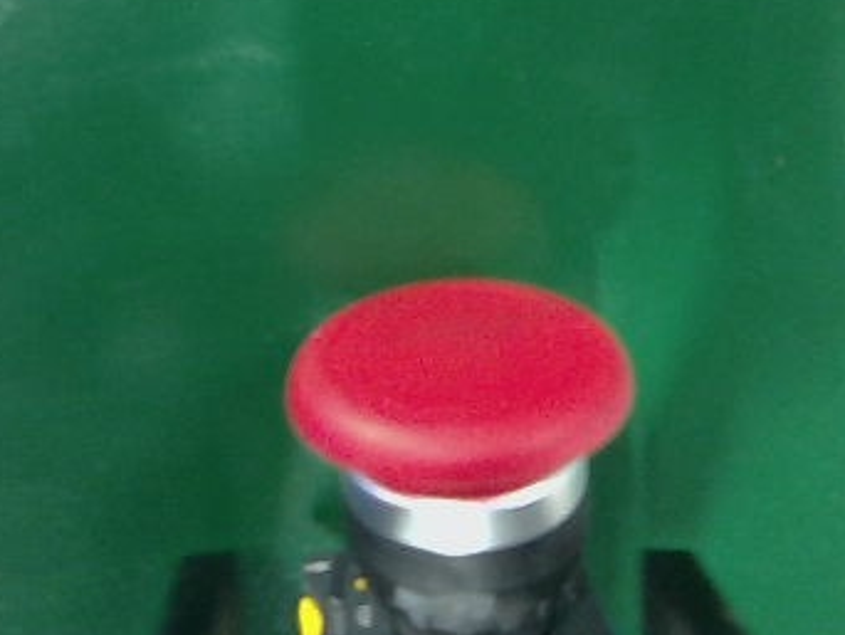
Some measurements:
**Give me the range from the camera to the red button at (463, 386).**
5.1 inches.

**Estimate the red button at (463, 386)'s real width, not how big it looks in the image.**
1.5 inches.

